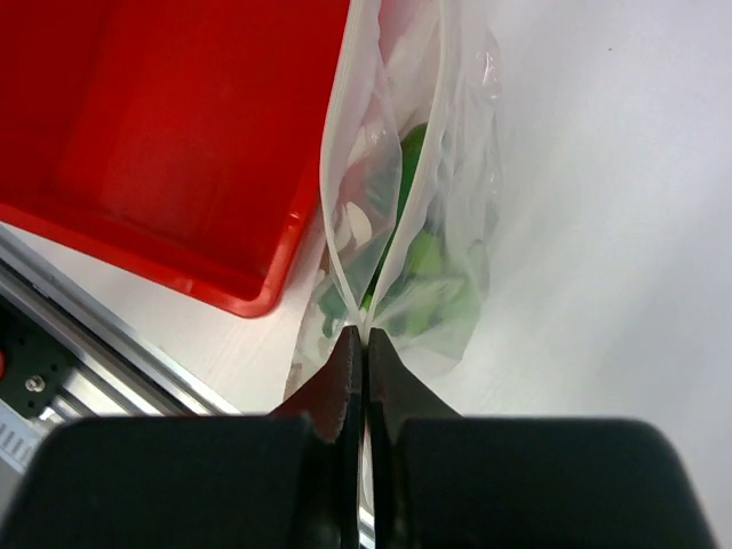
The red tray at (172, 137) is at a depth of 39 cm.
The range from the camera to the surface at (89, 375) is 40 cm.
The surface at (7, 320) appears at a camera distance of 40 cm.
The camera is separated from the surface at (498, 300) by 35 cm.
